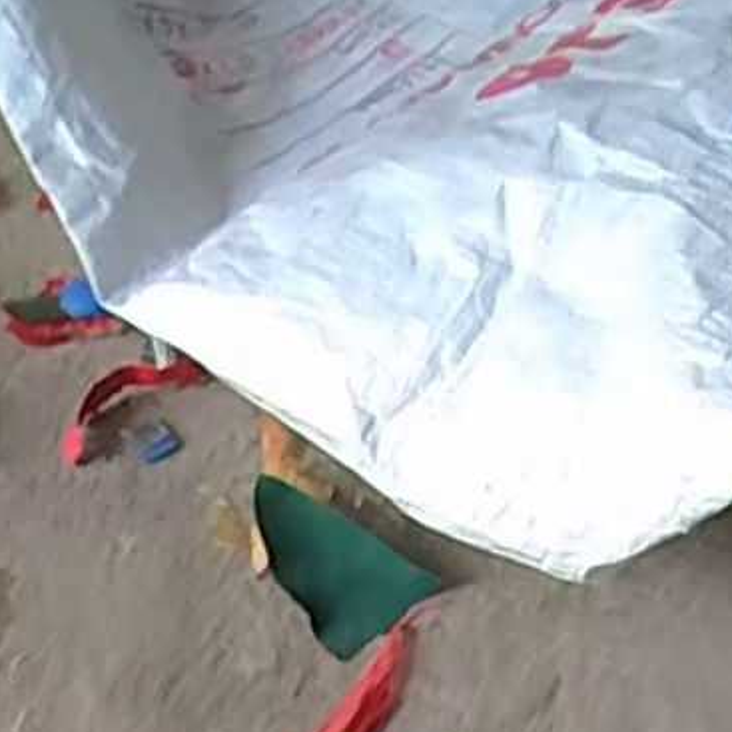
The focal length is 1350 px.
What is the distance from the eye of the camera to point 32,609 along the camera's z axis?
604 mm

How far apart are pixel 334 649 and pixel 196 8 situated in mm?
434

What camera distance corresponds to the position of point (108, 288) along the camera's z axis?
0.674 metres

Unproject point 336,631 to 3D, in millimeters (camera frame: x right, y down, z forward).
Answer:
(-13, 120, 602)

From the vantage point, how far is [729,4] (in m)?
0.640

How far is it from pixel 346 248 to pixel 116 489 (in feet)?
0.520

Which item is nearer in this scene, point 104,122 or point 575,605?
point 575,605

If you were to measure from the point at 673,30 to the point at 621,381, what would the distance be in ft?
0.724

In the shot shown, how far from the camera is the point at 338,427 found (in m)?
0.593

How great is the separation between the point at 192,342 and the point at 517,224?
16.3 cm

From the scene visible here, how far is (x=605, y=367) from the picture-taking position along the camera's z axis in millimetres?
515

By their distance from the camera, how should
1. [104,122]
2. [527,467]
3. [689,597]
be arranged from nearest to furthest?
[527,467] < [689,597] < [104,122]

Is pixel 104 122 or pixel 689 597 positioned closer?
pixel 689 597

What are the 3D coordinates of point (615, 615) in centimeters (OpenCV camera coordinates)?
(11.5, 11.5, 60.6)

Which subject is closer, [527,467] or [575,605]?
[527,467]

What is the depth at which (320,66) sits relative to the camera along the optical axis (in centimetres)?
83.1

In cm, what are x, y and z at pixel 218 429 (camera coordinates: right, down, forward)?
(-7.3, 3.2, 67.5)

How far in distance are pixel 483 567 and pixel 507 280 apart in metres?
0.138

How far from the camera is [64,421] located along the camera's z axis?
66.6cm

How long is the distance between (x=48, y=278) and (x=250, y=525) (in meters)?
0.186

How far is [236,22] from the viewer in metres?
0.854

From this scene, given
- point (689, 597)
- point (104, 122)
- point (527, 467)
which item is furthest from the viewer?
point (104, 122)

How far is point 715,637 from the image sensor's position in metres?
0.599
